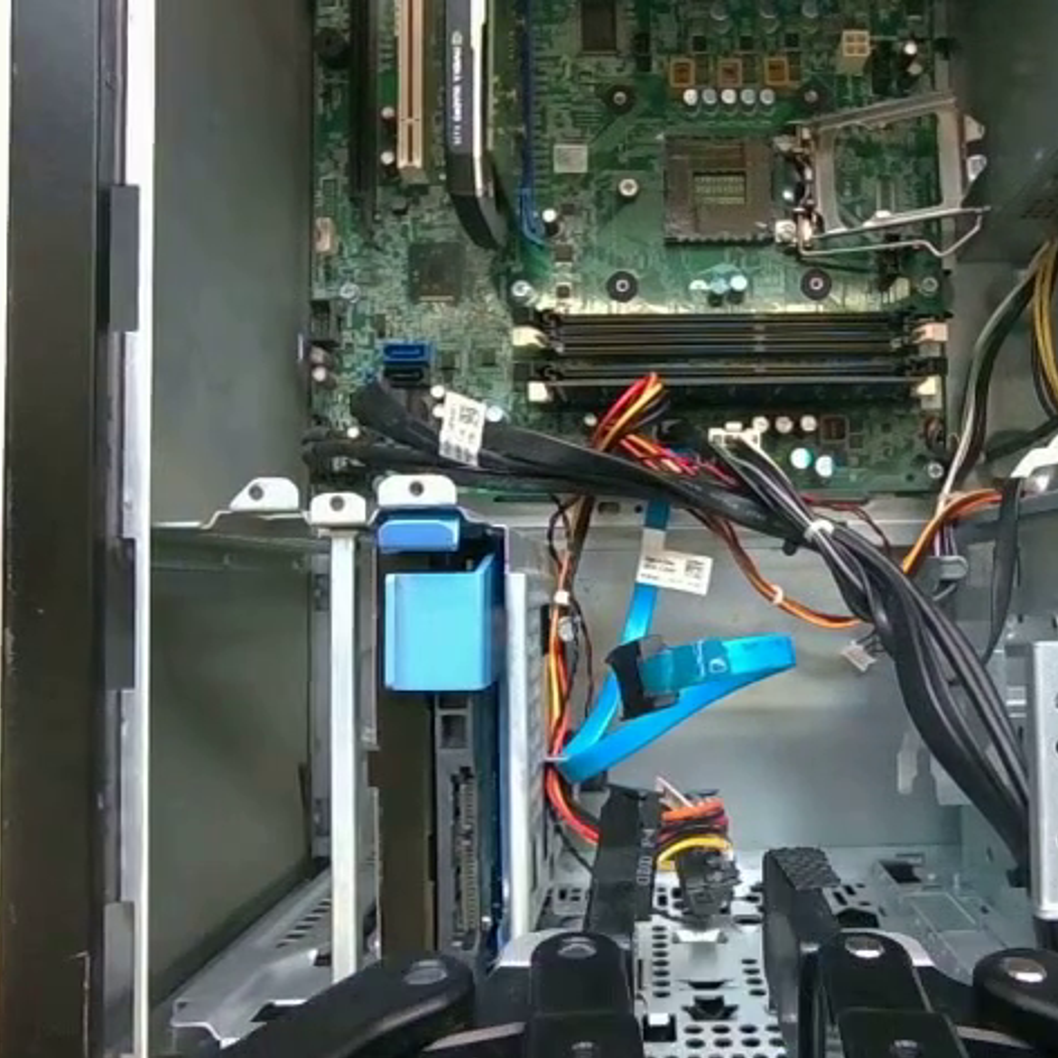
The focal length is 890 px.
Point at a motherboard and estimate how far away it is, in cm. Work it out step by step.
Pixel: (579, 196)
Endpoints: (314, 234), (944, 249)
Size in pixels = √((944 - 314)² + (249 - 234)²) = 630 px
Real size ≈ 23.7 cm
Depth = focal length × real size / size in pixels = 890 × 23.7 / 630 = 33.5 cm
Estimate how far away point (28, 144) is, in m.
0.183
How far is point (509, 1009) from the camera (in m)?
0.103
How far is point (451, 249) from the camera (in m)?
0.340
